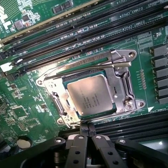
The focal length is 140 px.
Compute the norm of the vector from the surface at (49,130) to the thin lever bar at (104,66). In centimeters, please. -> 11.2cm.
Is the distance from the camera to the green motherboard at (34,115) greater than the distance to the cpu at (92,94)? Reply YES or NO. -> YES.
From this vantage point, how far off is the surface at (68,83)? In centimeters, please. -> 13.8cm.
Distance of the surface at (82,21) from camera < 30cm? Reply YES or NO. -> YES.
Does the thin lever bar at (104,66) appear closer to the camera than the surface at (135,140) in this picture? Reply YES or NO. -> YES.
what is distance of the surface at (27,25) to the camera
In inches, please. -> 4.7in.
